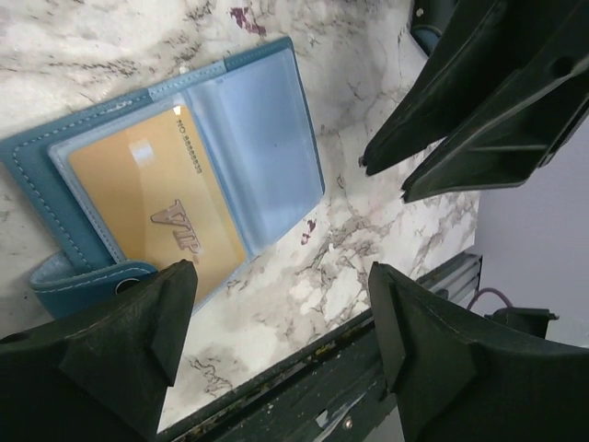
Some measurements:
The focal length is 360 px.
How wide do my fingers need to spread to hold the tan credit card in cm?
5.2 cm.
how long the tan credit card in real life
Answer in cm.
8.3 cm.
